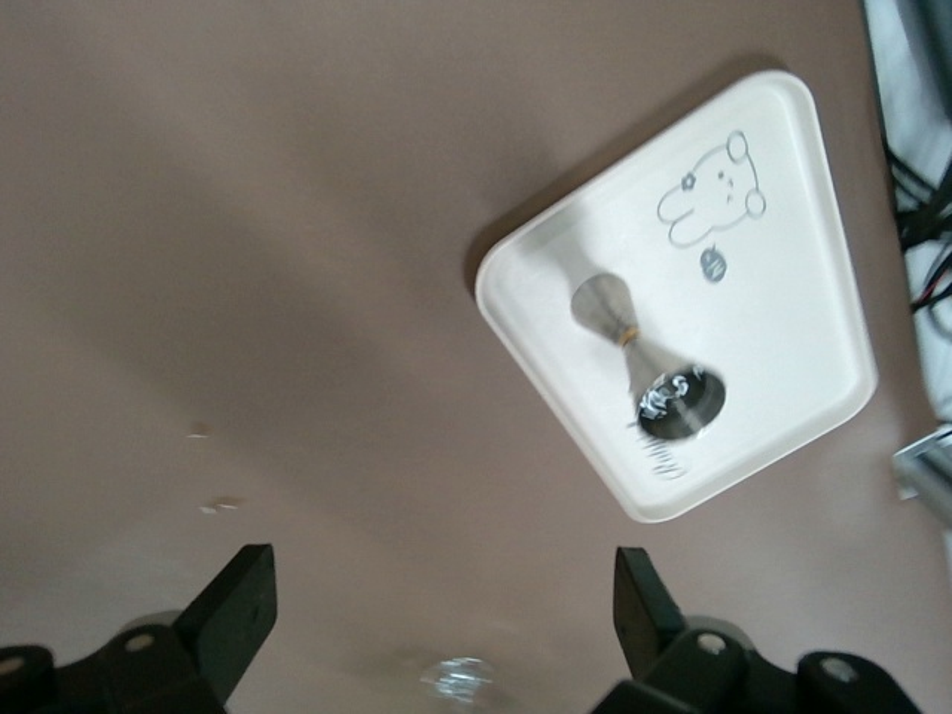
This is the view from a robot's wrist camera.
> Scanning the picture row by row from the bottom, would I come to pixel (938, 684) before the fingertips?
Yes.
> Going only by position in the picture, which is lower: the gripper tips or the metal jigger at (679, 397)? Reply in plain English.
The gripper tips are lower in the picture.
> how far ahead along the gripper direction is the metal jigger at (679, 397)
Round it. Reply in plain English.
About 12 cm.
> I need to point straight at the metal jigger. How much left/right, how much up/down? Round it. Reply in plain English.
Just 11 cm to the right and 4 cm up.
